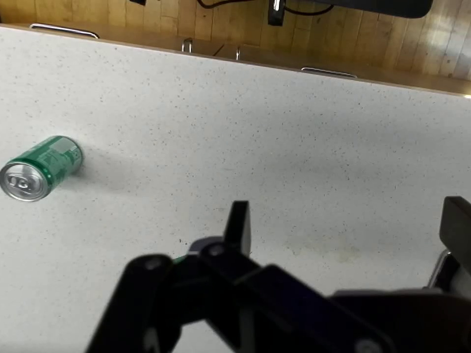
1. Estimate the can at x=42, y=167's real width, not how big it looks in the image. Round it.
Close to 6 cm.
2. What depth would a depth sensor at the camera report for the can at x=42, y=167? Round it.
Estimated at 44 cm.
